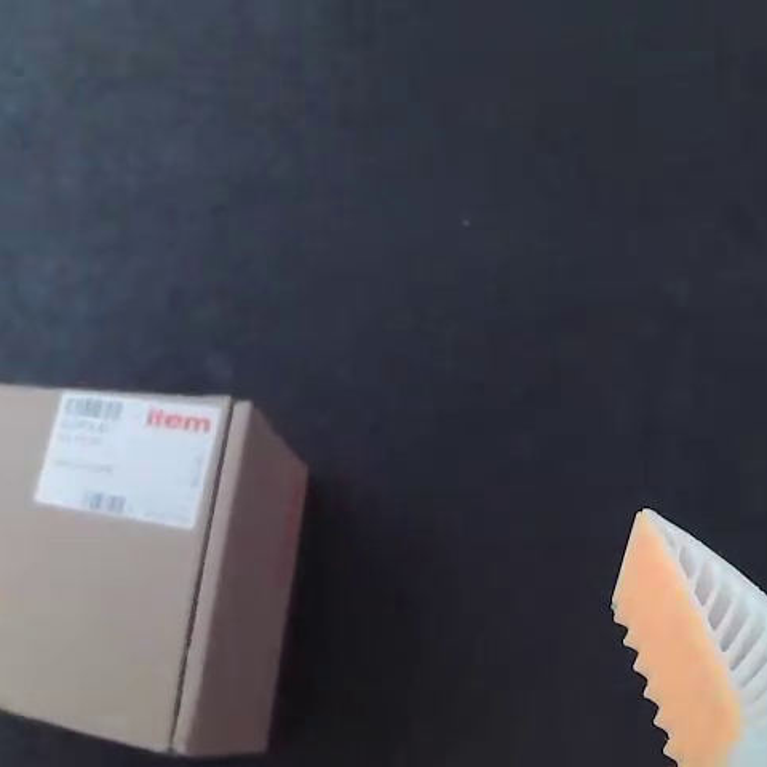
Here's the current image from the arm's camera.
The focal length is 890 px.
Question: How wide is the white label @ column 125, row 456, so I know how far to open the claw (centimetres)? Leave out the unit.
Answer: 4.5

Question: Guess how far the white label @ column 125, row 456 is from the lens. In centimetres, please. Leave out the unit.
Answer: 31.8

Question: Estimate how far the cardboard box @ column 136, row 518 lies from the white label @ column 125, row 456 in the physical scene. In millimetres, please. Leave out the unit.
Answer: 25

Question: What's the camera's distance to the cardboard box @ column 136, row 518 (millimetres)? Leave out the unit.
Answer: 307

